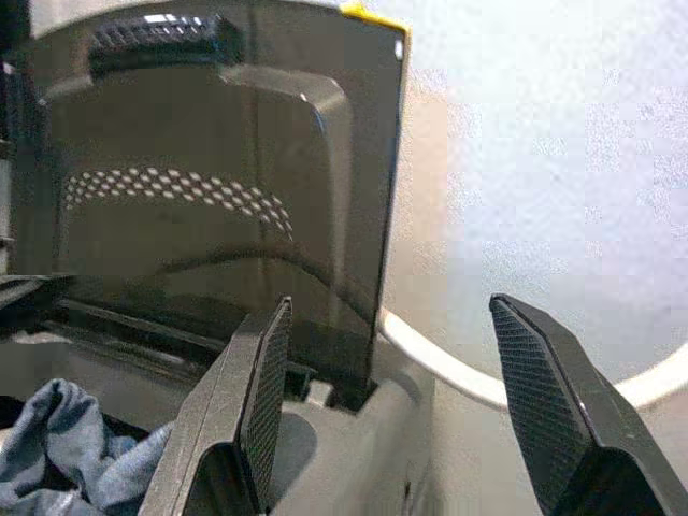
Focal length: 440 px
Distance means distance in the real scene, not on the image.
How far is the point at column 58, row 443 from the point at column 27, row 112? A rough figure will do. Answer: The straight-line distance between the point at column 58, row 443 and the point at column 27, row 112 is 13 inches.
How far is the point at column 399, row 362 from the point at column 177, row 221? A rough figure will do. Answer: The straight-line distance between the point at column 399, row 362 and the point at column 177, row 221 is 9 inches.
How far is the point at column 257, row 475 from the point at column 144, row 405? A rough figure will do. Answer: The straight-line distance between the point at column 257, row 475 and the point at column 144, row 405 is 13 inches.
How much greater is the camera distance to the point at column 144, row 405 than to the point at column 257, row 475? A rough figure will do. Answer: The point at column 144, row 405 is farther from the camera than the point at column 257, row 475 by 11 inches.
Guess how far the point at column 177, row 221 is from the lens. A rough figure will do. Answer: The camera is separated from the point at column 177, row 221 by 15 inches.
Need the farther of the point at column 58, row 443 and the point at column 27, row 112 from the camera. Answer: Of the point at column 58, row 443 and the point at column 27, row 112, the one farther from the camera is the point at column 27, row 112.
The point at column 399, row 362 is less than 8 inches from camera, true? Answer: no
